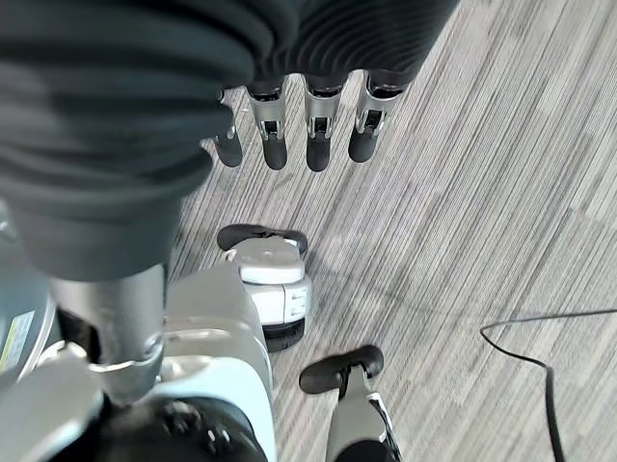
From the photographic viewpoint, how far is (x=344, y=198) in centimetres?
58.0

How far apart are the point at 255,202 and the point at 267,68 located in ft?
1.67

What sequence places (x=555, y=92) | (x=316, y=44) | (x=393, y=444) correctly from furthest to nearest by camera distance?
(x=555, y=92) → (x=393, y=444) → (x=316, y=44)

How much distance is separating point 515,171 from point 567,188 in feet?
0.33

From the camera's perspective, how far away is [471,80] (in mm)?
546

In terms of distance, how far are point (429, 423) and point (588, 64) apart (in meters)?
0.74

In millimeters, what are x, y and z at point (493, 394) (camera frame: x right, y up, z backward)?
(402, -300, -611)

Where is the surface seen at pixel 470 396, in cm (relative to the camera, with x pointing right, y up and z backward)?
(35.7, -30.4, -61.2)

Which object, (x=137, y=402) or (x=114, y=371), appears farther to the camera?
(x=137, y=402)

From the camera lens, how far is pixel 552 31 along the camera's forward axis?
1.739ft

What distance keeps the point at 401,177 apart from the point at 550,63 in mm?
326

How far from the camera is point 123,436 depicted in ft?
0.35

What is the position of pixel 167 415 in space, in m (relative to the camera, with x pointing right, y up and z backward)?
(-0.047, -0.063, -0.113)

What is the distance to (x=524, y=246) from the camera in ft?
1.88

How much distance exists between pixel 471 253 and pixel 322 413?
1.425 feet

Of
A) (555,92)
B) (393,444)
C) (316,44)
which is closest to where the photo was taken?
(316,44)

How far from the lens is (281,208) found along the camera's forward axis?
0.58 metres

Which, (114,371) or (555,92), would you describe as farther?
(555,92)

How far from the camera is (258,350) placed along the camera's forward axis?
179 mm

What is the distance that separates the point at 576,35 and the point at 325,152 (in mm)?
684

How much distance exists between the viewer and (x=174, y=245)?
23.09 inches

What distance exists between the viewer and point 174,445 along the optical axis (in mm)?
107

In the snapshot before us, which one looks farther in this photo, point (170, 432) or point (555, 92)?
point (555, 92)
